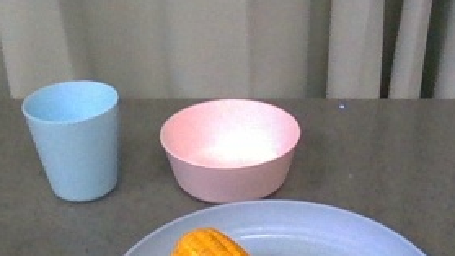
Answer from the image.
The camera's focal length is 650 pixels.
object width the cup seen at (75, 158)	0.065 m
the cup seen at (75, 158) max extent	0.101 m
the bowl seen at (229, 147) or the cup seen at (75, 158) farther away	the bowl
